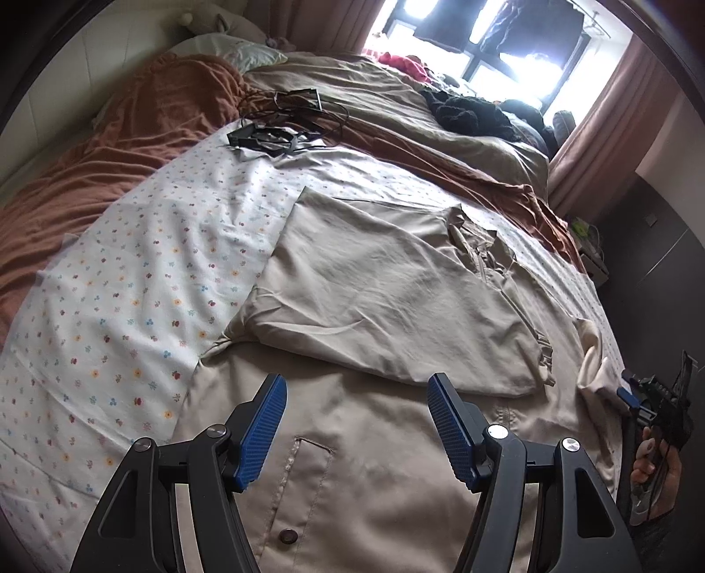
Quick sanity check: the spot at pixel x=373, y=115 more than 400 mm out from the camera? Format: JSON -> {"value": true}
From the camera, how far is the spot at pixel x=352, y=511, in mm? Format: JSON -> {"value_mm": 168}
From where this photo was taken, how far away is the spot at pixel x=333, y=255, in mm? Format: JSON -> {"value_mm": 337}
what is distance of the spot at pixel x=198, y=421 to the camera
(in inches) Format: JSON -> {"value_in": 6.5}
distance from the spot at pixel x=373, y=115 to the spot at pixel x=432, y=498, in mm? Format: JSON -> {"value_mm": 863}
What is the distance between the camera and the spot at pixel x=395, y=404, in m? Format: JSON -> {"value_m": 0.247}
